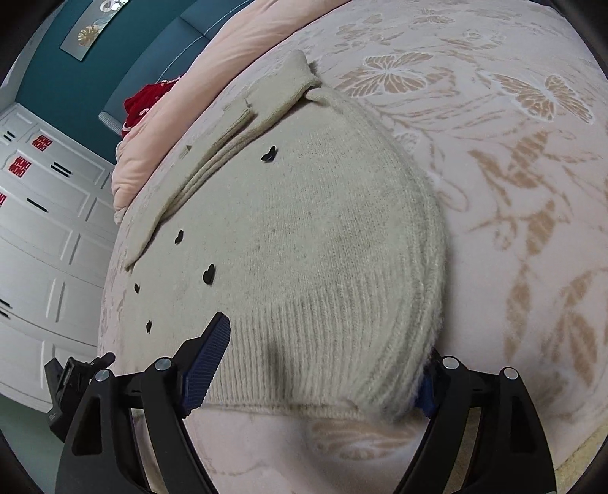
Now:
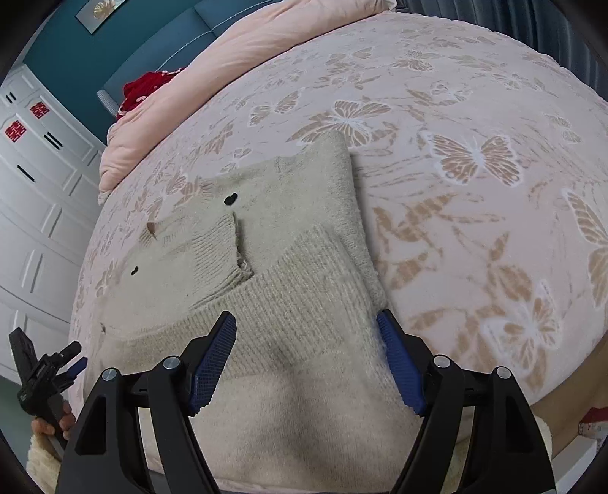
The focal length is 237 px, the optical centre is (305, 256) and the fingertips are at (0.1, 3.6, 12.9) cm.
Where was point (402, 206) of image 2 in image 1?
[502, 146]
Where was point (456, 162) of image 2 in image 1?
[531, 99]
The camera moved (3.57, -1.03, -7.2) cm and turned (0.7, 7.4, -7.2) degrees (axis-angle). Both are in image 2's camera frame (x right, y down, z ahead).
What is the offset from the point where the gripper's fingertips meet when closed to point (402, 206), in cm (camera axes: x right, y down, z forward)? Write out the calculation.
In image 1: (502, 146)
Lens distortion: too large to triangulate
Depth ≈ 18.6 cm
Right of the camera ≈ 8.3 cm
Down from the camera ≈ -4.2 cm
Offset = (right, down, depth) - fingertips = (8.3, -4.2, 18.6) - (0.1, 3.6, 12.9) = (8.2, -7.8, 5.7) cm
Would the fingertips close on that exact spot? no
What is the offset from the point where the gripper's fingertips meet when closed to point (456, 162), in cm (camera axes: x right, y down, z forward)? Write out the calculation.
In image 1: (531, 99)
Lens distortion: too large to triangulate
Depth ≈ 18.2 cm
Right of the camera ≈ 14.7 cm
Down from the camera ≈ -9.1 cm
Offset = (right, down, depth) - fingertips = (14.7, -9.1, 18.2) - (0.1, 3.6, 12.9) = (14.6, -12.7, 5.3) cm
Would the fingertips close on that exact spot? no
